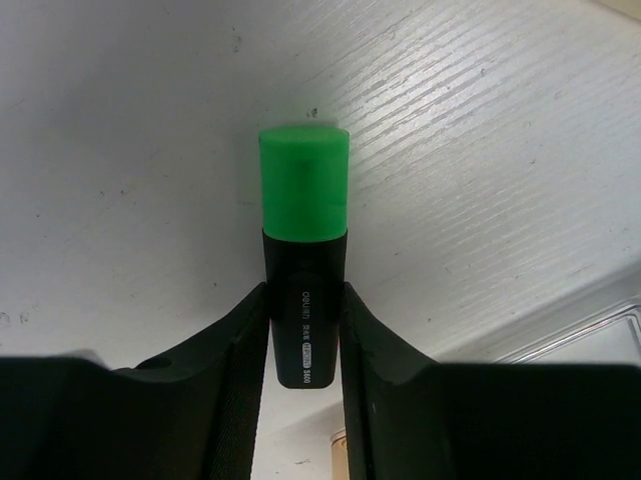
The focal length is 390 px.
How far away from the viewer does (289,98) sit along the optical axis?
11.6cm

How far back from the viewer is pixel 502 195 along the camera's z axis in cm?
13.5

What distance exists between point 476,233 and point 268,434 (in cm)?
13.8

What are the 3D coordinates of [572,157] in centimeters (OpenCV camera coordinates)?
(8.4, -2.9, 12.9)

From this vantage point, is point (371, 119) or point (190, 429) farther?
point (371, 119)

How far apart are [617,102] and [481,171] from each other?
0.147ft

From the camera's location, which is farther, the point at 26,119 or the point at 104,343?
the point at 104,343

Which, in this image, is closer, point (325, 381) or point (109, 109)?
point (109, 109)

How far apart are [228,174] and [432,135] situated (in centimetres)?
6.6

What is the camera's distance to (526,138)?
126mm

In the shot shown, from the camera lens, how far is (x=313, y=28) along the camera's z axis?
4.24 inches

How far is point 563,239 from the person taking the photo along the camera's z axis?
145 millimetres

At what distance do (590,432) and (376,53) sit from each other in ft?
0.35

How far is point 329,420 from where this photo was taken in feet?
0.62

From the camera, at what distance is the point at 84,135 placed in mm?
119

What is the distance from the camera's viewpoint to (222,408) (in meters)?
0.07

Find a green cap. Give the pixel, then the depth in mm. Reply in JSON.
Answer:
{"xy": [305, 187], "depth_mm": 114}

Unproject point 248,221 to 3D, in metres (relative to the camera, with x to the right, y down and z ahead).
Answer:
(-0.025, -0.008, 0.135)
